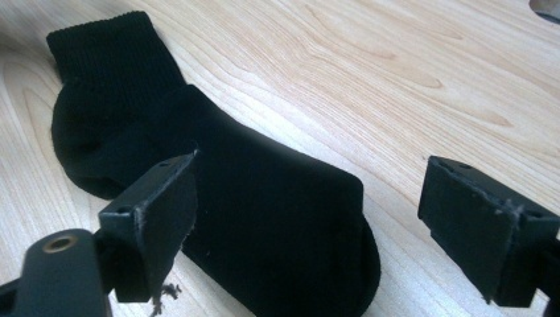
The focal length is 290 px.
Point [489, 168] sits 17.5 centimetres from the camera.
Point [443, 38] has a depth from the camera of 24.1 centimetres.
Between point [70, 20] and point [322, 288], the nearer to the camera turns out to be point [322, 288].
The 3D distance between point [227, 247] and point [443, 38] comes to 24.2 centimetres.
The camera sees point [324, 200] at a depth of 14.4 centimetres.
Seen from the camera, point [227, 247] lies at a depth of 13.0 centimetres.
The distance of point [489, 168] from point [322, 288] is about 13.5 centimetres.
Point [163, 41] is at a depth of 23.6 centimetres.
